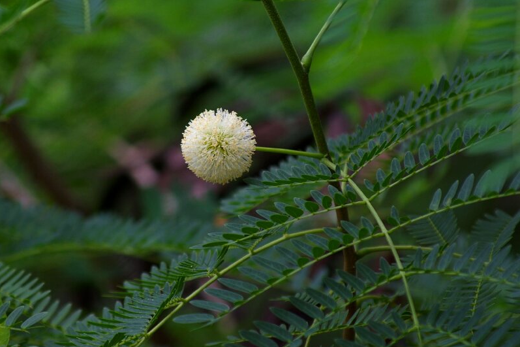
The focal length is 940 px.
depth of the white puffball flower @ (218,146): 28.8 cm
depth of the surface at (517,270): 27.1 cm
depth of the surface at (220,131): 29.0 cm
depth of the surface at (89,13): 26.6 cm
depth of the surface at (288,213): 27.3 cm
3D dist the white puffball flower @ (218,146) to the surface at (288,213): 3.2 cm
